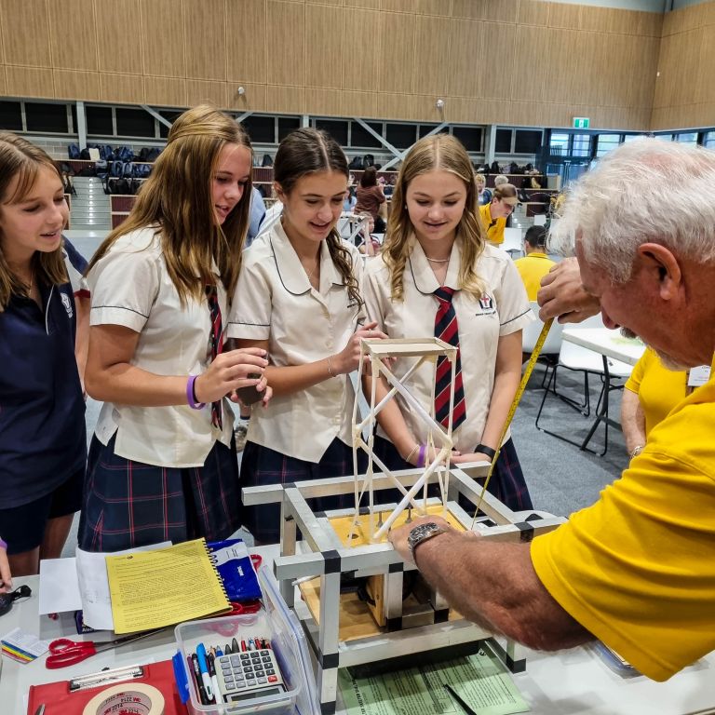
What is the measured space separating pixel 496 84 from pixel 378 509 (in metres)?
15.6

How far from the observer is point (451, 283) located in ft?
6.13

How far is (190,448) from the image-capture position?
161 cm

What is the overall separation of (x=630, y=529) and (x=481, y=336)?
1.12 metres

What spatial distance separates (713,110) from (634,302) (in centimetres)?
1633

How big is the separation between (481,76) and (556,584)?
15.8m

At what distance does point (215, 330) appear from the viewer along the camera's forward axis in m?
1.64

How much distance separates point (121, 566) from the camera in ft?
4.56

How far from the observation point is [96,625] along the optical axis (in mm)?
1242

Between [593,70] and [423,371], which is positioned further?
[593,70]

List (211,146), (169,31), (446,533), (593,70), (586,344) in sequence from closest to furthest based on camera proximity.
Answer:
(446,533)
(211,146)
(586,344)
(169,31)
(593,70)

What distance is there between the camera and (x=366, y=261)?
2012mm

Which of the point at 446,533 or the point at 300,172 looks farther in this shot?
the point at 300,172

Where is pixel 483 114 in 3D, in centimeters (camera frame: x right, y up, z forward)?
(290, 557, 1515)

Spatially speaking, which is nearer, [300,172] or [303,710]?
[303,710]

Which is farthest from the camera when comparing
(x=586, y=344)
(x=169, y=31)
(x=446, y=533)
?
(x=169, y=31)

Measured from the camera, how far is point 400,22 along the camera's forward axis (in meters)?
14.1

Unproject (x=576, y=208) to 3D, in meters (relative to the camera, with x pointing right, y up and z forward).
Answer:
(0.32, 0.22, 0.96)

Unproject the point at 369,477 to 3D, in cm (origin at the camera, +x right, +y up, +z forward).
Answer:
(2, -22, 123)

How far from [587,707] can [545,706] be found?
2.9 inches

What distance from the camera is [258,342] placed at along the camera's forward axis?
1.71 m

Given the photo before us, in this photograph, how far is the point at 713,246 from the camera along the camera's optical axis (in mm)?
798

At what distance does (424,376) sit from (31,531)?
1.13 meters
